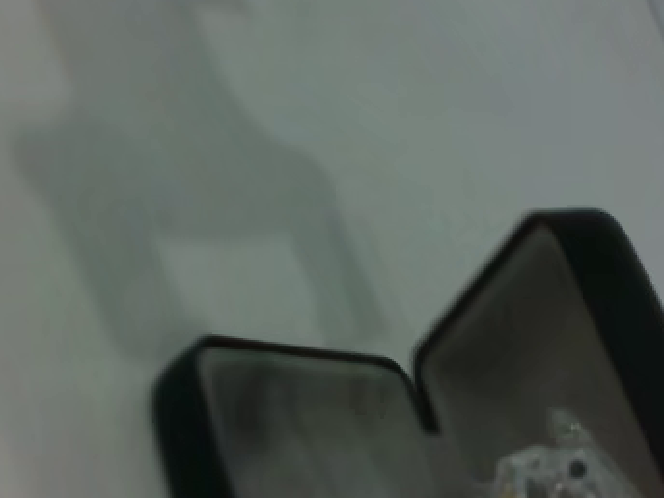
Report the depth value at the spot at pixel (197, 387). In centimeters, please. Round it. 23 centimeters.
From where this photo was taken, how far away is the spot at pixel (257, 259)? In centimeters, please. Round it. 29 centimeters.
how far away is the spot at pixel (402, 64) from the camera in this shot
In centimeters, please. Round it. 39 centimeters.
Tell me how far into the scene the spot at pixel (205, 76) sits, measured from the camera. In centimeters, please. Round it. 31 centimeters.
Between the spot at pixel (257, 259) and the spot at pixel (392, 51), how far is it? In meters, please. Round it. 0.14 meters.
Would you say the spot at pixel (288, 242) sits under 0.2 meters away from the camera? Nope.
